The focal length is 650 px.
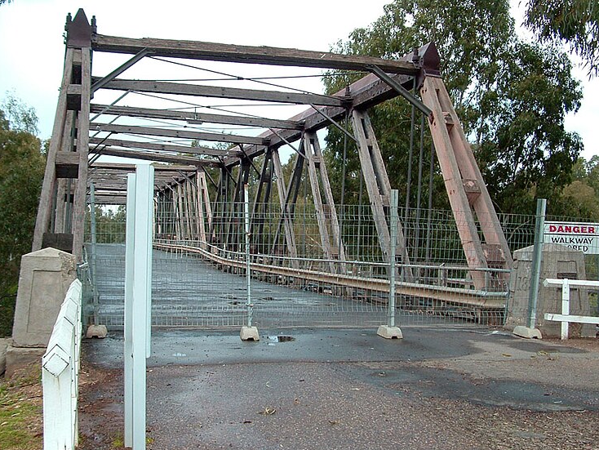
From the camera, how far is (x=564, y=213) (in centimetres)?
2437

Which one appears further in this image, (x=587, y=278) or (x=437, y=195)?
(x=437, y=195)

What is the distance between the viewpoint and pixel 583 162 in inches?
2300

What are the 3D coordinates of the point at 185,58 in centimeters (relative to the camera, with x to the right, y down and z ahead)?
(-199, -291, 1136)

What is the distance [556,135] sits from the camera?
2304 centimetres

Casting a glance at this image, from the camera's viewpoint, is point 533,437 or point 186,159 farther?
point 186,159

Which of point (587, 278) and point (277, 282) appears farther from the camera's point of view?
point (277, 282)

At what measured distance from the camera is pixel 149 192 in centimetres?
340

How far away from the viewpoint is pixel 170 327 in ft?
28.0

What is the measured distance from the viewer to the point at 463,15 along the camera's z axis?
24365 mm

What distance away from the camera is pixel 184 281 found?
9427mm

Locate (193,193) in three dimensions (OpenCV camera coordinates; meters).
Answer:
(-4.58, -1.38, 28.12)

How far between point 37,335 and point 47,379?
4073mm

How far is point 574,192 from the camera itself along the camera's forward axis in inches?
1729

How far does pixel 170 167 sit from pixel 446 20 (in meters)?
12.1

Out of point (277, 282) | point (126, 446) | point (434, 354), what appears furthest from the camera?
point (277, 282)

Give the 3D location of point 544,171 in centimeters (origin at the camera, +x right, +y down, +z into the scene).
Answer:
(891, -196, 2372)

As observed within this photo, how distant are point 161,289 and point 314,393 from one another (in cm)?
468

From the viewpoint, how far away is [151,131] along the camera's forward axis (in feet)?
59.2

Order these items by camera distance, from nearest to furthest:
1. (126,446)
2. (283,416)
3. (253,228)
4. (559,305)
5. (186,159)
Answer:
(126,446) < (283,416) < (559,305) < (253,228) < (186,159)

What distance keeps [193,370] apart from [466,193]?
6.04m

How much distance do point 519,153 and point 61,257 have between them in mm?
20375

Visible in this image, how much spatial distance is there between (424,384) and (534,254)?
158 inches
